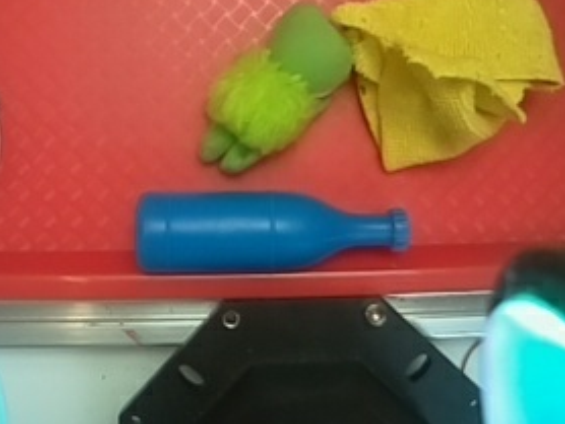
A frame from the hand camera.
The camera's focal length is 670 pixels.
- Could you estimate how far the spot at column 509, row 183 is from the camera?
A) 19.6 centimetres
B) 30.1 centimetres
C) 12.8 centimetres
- B) 30.1 centimetres
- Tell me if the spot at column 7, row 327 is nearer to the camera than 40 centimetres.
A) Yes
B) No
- A) Yes
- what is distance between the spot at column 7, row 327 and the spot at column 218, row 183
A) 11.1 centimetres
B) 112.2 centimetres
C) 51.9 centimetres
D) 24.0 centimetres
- A) 11.1 centimetres
